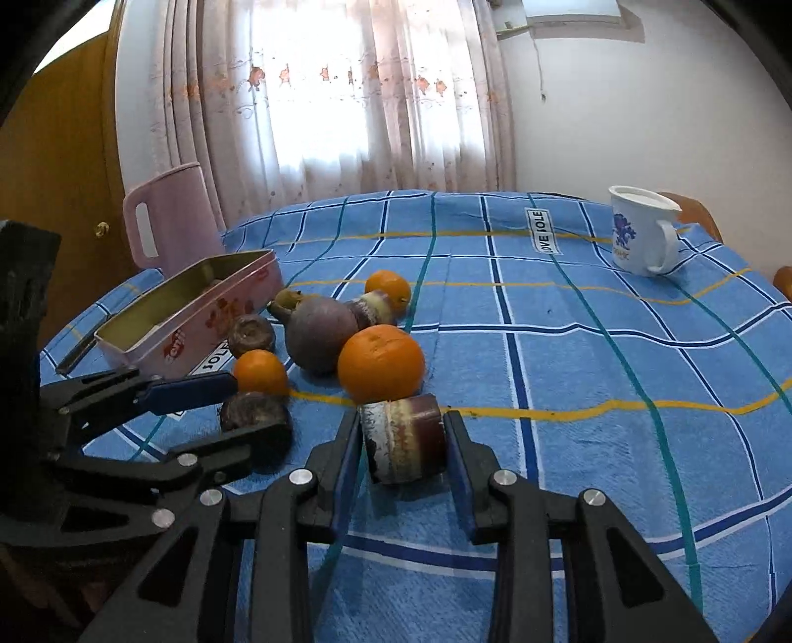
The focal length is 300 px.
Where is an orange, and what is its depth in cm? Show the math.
Location: (380, 362)
Opposite edges: (337, 368), (423, 358)
Apparent size = √((423 − 337)² + (368 − 358)²) = 87 px
True size ≈ 4.6 cm
Distance = focal length × true size / apparent size = 300 × 4.6 / 87 = 15.9 cm
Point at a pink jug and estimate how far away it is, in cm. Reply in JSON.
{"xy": [185, 233], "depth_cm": 43.0}
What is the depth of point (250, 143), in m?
0.912
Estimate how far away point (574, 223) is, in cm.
35.8
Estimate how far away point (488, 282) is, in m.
0.277
